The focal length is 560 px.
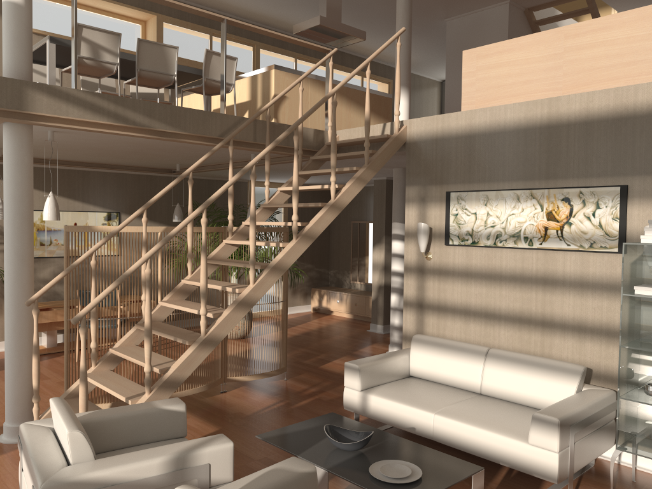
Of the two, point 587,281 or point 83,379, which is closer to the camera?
point 83,379

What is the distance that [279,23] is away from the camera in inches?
382

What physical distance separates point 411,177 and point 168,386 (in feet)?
9.68

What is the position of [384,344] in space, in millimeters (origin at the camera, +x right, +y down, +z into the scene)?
(815, 1403, 7897)

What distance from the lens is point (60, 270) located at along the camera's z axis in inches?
301

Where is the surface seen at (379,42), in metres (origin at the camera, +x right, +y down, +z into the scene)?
(1.02, -3.81, 10.66)

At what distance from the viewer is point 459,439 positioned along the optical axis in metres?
3.77

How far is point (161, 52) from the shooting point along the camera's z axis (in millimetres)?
5772

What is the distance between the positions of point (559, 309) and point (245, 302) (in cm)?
243

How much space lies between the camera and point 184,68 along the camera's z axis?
251 inches

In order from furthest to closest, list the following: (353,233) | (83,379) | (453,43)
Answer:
1. (353,233)
2. (453,43)
3. (83,379)

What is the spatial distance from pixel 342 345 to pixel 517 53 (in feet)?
14.7

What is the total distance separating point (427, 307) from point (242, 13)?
20.8 ft

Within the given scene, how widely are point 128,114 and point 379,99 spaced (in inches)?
176

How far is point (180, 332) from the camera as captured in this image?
14.1 ft

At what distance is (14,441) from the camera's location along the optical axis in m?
4.26

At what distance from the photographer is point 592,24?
4.37 metres

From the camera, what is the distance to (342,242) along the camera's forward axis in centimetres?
1084

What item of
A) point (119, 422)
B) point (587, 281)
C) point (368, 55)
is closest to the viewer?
point (119, 422)

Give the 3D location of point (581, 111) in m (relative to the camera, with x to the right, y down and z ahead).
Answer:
(1.92, -1.00, 4.25)

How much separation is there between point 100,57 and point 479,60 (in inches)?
139

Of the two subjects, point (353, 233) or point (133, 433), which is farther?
point (353, 233)

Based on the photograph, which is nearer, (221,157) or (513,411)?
(513,411)
